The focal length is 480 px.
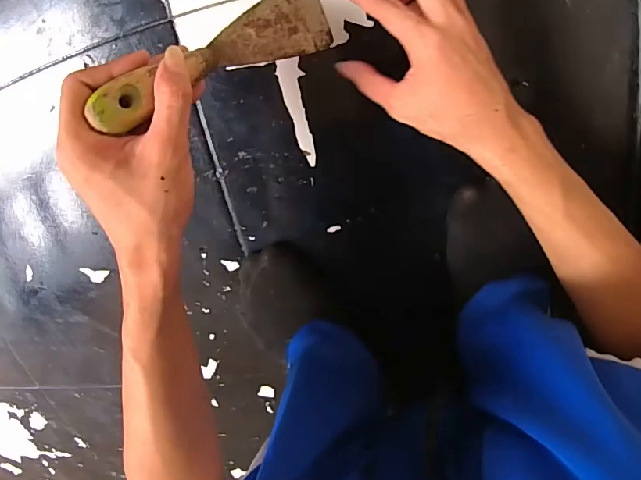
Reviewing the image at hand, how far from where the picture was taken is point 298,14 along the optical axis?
0.329 metres

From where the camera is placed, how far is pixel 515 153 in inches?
11.57

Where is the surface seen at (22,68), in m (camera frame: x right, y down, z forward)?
(-0.288, -0.162, 0.372)

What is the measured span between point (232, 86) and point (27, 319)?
0.420m

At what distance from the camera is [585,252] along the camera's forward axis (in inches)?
11.64

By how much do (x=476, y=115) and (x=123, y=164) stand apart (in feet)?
0.716

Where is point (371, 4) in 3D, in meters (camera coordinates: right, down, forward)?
(0.034, -0.165, 0.306)

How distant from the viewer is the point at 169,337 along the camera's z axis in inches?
11.32

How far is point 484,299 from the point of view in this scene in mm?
406

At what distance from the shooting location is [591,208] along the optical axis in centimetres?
29.7

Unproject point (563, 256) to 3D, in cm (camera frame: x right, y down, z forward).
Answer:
(17.3, 1.2, 31.2)

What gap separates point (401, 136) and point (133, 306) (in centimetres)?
25.3

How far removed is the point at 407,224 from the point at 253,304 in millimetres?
168

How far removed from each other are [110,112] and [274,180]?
0.663 feet

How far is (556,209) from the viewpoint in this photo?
0.296 metres

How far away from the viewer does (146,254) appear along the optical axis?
0.264 m

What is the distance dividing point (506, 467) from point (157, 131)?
25.3 centimetres

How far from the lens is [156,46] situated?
0.363m
